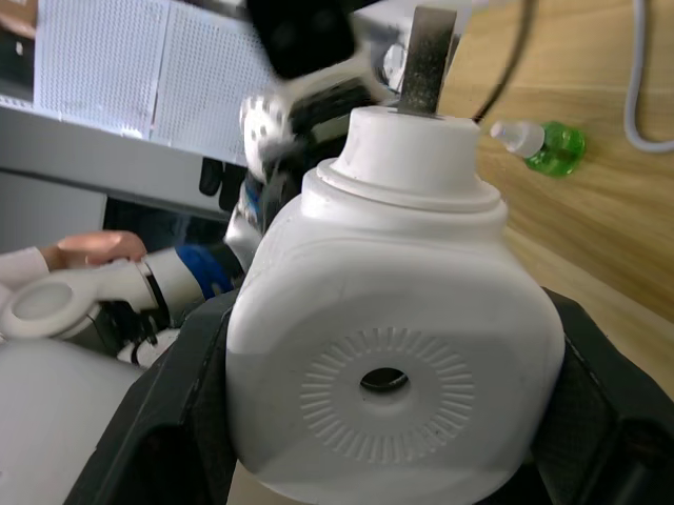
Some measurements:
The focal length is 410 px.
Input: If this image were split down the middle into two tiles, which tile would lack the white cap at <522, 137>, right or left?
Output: Left.
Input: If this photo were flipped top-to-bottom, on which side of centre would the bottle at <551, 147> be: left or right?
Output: Right.
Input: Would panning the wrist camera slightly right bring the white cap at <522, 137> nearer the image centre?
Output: Yes.
